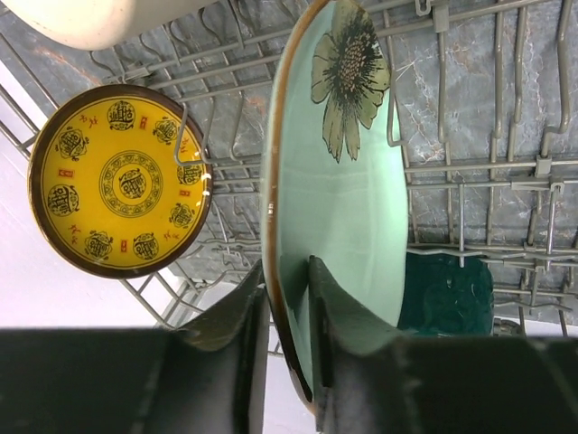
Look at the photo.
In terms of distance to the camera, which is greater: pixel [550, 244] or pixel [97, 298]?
Of the pair pixel [550, 244] and pixel [97, 298], the one farther out is pixel [97, 298].

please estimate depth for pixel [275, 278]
The distance from the camera to pixel [275, 278] is 11.0 centimetres.

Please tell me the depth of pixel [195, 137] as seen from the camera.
The photo places pixel [195, 137] at a depth of 31.8 centimetres.

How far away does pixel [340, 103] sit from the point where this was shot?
The distance from the camera to pixel [340, 103] comes out to 16.2 centimetres.

